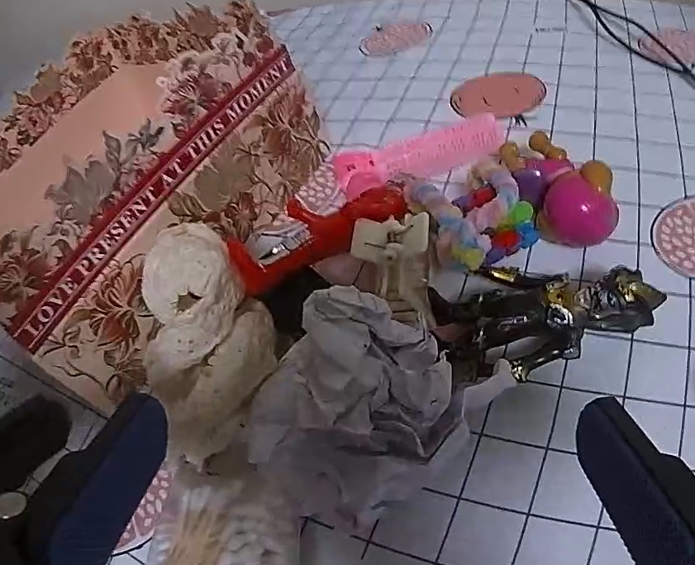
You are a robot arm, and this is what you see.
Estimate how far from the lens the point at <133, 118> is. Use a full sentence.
Measured from the camera, the point at <133, 118> is 44.1 centimeters away.
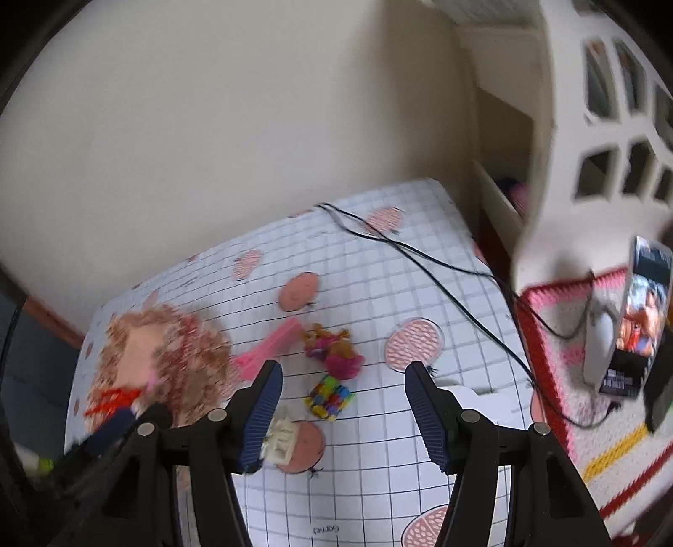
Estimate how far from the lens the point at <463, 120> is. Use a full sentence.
Measured from the camera, the point at <463, 120> is 34.8 centimeters away.
